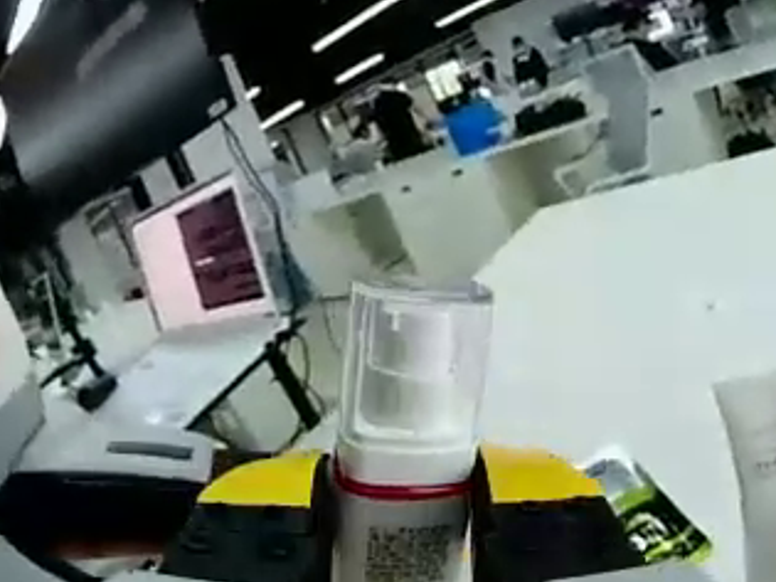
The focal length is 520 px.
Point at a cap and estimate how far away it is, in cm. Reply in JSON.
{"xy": [417, 339], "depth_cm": 9.5}
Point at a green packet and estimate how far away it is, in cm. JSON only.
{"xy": [663, 531], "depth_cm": 29.4}
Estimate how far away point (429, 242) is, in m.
3.209
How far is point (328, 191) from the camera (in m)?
3.947
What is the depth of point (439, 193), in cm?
299.8
